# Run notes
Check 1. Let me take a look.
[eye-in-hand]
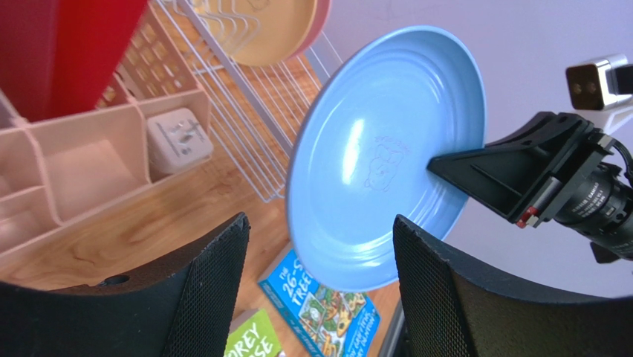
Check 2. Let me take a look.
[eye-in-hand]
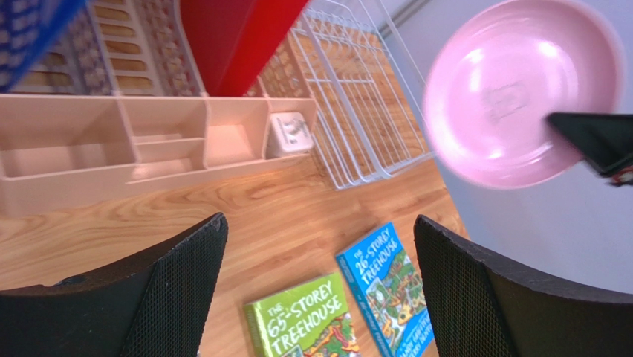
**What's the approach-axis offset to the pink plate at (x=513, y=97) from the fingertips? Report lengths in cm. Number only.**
22.2

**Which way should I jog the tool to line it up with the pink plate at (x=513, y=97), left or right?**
right

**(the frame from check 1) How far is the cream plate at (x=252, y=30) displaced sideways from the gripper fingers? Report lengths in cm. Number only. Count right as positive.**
-10.8

